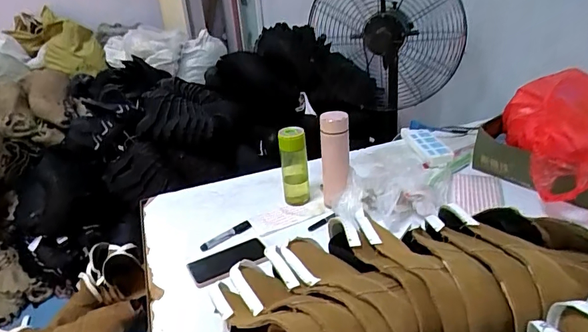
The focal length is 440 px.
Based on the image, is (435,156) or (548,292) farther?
(435,156)

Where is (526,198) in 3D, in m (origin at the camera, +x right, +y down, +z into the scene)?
(0.592, 0.083, 1.120)

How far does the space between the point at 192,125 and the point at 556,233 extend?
1603 mm

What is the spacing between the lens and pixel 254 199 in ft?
3.892

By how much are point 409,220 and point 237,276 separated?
47.4cm

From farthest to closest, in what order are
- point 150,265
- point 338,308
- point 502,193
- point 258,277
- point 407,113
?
1. point 407,113
2. point 502,193
3. point 150,265
4. point 258,277
5. point 338,308

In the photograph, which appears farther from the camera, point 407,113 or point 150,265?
point 407,113

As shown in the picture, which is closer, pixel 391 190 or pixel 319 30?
pixel 391 190

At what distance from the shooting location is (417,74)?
1.890 meters

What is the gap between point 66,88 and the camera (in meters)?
2.386

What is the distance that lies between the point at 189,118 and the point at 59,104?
0.830 m

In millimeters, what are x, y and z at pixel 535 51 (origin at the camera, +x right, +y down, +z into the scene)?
(852, -402, 1551)

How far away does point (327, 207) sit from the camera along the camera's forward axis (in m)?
1.090

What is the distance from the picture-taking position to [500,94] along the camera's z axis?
1.696 meters

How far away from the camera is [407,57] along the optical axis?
1.829 meters

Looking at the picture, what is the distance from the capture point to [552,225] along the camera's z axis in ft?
2.448

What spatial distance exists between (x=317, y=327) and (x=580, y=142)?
0.751 meters

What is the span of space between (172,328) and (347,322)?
35.3 centimetres

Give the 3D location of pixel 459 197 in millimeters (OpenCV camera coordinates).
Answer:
(431, 81, 1146)

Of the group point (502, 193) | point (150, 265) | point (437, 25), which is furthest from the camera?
point (437, 25)

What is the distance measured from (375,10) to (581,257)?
51.59 inches

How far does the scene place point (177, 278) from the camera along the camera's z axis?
88.3cm

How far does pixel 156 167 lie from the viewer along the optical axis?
2036 mm
